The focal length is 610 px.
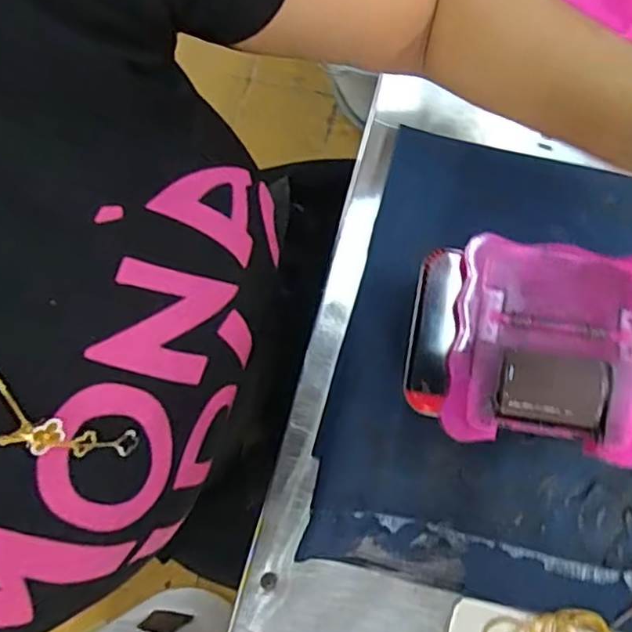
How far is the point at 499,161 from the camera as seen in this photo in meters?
0.442

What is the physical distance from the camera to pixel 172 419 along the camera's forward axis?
0.291 m

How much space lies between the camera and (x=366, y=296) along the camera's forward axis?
460mm

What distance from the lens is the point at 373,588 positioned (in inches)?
17.24

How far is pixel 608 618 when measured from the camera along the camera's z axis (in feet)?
1.303

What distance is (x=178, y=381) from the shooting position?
0.944 ft

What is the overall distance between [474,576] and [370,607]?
72 millimetres

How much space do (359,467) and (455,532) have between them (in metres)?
0.078

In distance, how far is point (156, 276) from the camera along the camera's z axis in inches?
10.38

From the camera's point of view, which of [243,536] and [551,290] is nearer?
[551,290]

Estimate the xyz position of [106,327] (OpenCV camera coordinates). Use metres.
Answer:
(-0.075, 0.002, 0.256)

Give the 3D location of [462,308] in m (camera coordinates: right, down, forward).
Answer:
(0.079, -0.004, 0.321)

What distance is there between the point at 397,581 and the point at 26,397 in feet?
0.949

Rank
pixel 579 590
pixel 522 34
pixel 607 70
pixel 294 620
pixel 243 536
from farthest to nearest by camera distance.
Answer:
pixel 243 536
pixel 294 620
pixel 579 590
pixel 522 34
pixel 607 70

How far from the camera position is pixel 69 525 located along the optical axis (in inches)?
10.52

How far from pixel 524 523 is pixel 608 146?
0.890 ft

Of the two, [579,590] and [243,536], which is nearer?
[579,590]

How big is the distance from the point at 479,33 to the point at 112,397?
0.770 ft

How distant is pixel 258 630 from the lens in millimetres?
452

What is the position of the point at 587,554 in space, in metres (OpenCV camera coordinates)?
(0.183, 0.159, 0.403)

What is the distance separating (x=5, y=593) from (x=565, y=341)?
0.250 m

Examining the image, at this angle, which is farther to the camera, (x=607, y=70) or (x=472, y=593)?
(x=472, y=593)

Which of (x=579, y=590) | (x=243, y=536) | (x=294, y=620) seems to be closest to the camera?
(x=579, y=590)
